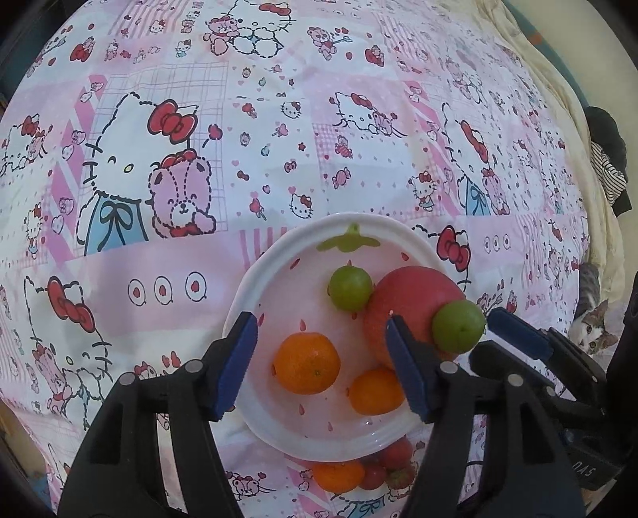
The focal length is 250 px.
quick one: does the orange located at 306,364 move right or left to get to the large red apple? Right
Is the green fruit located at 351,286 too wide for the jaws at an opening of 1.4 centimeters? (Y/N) Y
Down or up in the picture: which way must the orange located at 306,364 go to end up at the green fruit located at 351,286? Up
